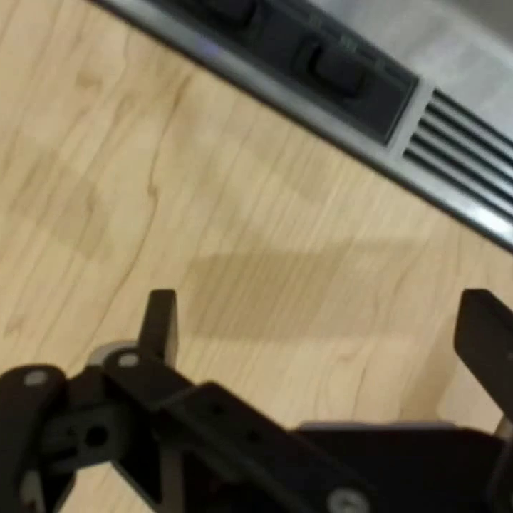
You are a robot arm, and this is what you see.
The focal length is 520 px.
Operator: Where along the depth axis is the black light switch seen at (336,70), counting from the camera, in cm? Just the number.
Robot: 18.5
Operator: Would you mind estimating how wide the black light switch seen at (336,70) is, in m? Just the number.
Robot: 0.021
